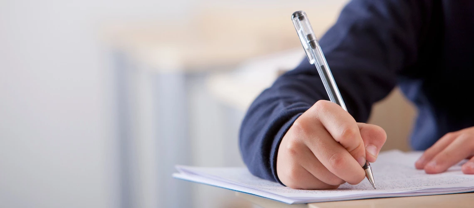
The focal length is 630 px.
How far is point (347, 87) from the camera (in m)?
0.600
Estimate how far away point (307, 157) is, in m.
0.428
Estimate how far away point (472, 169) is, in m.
0.468
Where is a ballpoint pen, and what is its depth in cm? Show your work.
Location: (321, 68)
Opposite edges: (295, 12), (374, 187)
Span in pixels = sqrt((374 - 295)^2 + (187 - 12)^2) = 192 px
Physical span: about 14.1 cm
Depth = focal length * physical span / span in pixels = 630 * 14.1 / 192 = 46.3 cm
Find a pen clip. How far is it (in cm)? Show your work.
Location: (304, 33)
Opposite edges: (297, 11), (312, 63)
Span in pixels = sqrt((312 - 297)^2 + (63 - 11)^2) = 54 px
Physical span: about 4.0 cm
Depth = focal length * physical span / span in pixels = 630 * 4.0 / 54 = 46.7 cm
